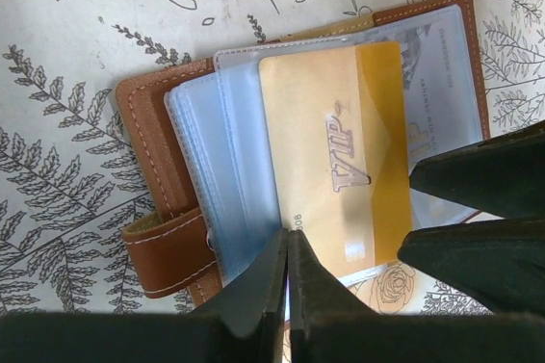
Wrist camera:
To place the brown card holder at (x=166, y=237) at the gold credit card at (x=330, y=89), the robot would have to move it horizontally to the right in the image.
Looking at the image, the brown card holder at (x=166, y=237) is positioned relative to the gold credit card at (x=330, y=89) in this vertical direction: down.
